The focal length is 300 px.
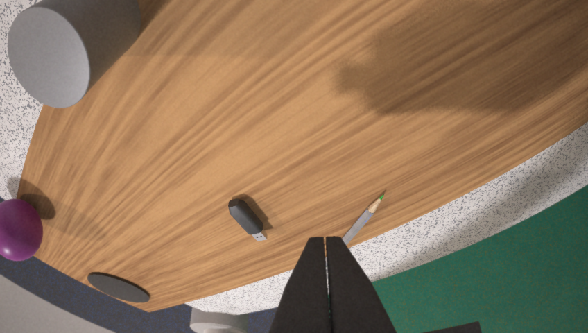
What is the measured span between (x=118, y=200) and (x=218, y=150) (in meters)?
0.103

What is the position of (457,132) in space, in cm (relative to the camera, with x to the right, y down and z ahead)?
(9.9, -2.1, 16.2)

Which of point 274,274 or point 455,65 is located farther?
point 274,274

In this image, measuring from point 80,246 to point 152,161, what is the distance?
19.2 centimetres

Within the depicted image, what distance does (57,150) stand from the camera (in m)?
0.166

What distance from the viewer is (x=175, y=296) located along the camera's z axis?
34.7cm

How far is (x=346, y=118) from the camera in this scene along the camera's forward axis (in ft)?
0.512

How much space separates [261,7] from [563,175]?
277 millimetres

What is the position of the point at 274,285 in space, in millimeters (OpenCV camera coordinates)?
(-21, 129, 309)

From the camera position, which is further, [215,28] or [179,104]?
[179,104]

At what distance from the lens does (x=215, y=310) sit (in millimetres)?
381

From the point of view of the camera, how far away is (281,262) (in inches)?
10.59

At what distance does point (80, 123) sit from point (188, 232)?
0.123 meters

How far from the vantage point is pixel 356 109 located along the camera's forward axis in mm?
152

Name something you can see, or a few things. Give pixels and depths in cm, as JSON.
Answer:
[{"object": "pencil", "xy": [360, 221], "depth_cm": 21.3}, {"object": "cylinder", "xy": [69, 46], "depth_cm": 7.5}, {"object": "plug", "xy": [247, 219], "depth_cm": 20.2}, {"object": "coaster", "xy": [118, 287], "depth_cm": 33.2}, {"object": "ball", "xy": [19, 229], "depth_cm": 18.0}]

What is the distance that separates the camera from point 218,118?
0.155m

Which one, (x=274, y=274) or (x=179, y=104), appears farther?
(x=274, y=274)

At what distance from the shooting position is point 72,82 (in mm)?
85
